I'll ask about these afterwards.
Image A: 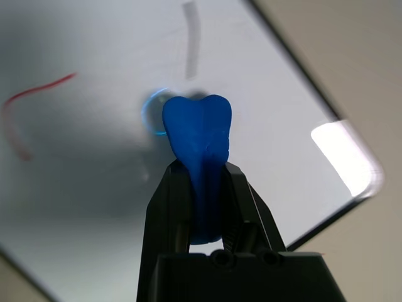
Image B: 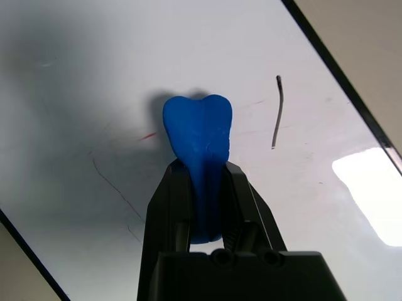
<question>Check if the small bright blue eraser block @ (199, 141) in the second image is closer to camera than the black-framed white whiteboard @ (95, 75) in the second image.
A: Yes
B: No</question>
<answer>A</answer>
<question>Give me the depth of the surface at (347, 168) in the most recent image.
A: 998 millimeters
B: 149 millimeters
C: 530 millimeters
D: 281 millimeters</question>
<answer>B</answer>
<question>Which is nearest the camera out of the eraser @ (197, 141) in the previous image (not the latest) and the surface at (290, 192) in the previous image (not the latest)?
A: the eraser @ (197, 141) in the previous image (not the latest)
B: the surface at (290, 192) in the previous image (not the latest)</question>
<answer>A</answer>
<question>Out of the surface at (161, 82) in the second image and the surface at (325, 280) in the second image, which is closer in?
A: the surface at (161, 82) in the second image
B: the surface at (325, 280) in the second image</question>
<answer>B</answer>
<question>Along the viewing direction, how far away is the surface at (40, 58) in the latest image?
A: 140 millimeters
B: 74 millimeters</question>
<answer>A</answer>
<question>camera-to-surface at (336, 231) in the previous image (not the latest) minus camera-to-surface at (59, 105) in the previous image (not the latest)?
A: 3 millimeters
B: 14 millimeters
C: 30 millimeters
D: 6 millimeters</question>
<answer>C</answer>
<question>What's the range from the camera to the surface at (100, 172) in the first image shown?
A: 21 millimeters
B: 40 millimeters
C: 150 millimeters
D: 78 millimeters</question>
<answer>C</answer>
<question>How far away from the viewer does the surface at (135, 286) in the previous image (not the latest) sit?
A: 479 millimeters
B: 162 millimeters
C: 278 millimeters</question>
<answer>B</answer>
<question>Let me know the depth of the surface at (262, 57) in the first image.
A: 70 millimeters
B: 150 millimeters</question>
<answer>B</answer>
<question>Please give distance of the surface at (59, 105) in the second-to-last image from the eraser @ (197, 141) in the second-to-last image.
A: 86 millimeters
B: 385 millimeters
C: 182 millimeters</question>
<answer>A</answer>
